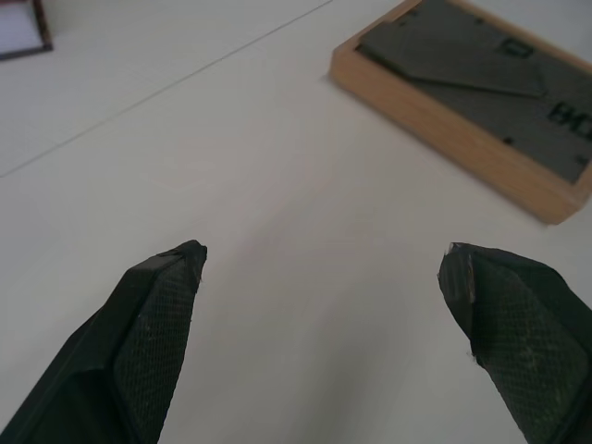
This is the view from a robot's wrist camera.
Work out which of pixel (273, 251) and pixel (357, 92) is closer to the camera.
pixel (273, 251)
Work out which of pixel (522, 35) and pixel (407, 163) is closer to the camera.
pixel (407, 163)
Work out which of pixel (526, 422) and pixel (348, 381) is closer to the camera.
pixel (526, 422)
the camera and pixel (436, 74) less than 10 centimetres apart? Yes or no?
no
